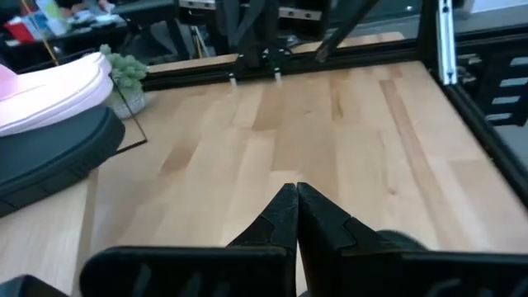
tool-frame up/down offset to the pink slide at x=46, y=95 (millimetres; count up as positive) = +15
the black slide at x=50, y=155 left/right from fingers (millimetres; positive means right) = -174
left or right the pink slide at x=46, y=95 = left
